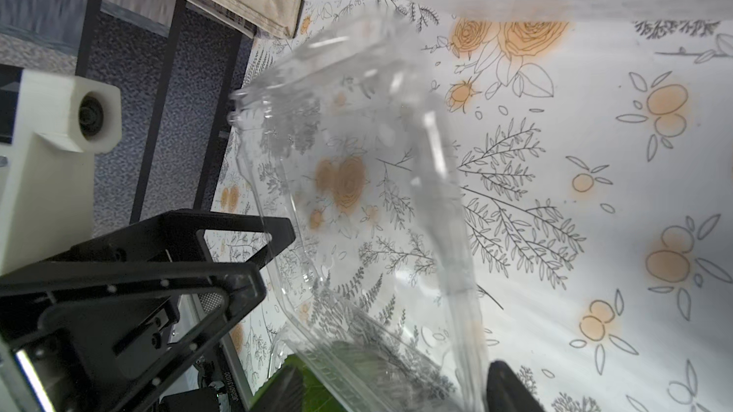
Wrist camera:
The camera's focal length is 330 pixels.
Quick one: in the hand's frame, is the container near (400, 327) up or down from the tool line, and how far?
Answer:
8.2 centimeters down
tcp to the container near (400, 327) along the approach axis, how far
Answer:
9.5 centimeters
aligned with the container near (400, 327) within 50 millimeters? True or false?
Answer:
false
